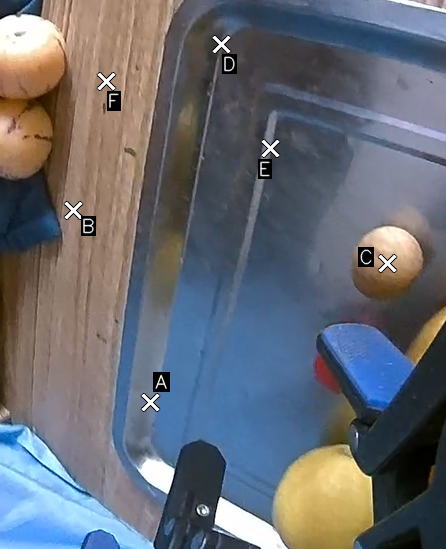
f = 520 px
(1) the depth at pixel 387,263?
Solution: It's roughly 19.5 centimetres from the lens.
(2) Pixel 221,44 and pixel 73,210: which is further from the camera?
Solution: Pixel 73,210.
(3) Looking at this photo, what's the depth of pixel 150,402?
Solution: Its depth is about 32.3 centimetres.
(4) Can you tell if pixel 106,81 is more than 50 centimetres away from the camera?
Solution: Nope
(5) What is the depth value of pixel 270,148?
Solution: I'd estimate 22.9 centimetres.
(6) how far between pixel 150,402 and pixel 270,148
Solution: That's roughly 17.7 centimetres.
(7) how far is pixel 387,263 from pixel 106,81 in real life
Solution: About 17.6 centimetres.
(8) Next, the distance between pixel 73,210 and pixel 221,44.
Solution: I'd say 14.5 centimetres.
